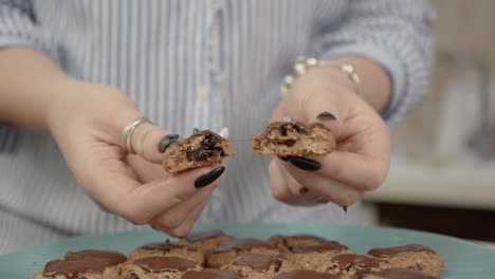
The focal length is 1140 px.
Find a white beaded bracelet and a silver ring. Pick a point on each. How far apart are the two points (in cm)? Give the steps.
White beaded bracelet: at (317, 63), depth ≈ 75.3 cm
Silver ring: at (129, 133), depth ≈ 63.1 cm
Gap in the image plane ≈ 12.1 cm
Depth gap = 75.3 − 63.1 = 12.2 cm
Straight-line distance = √(gap in the image plane² + depth gap²) = √(12.1² + 12.2²) = 17.2 cm
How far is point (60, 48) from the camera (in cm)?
76.9
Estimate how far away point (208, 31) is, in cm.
75.3
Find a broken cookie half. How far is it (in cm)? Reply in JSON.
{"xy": [294, 140], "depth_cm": 62.9}
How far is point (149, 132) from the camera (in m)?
0.62
